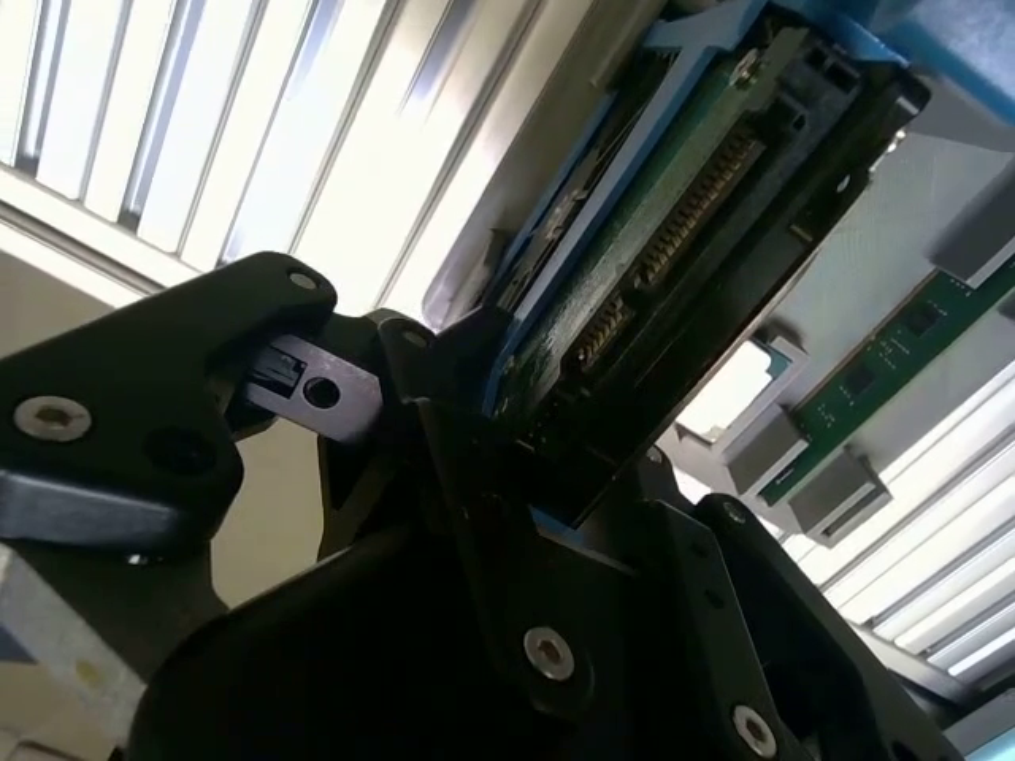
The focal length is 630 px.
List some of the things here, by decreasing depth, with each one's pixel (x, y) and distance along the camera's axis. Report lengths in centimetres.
1. green circuit board: [942, 308]; 21.2 cm
2. green circuit board: [717, 103]; 9.9 cm

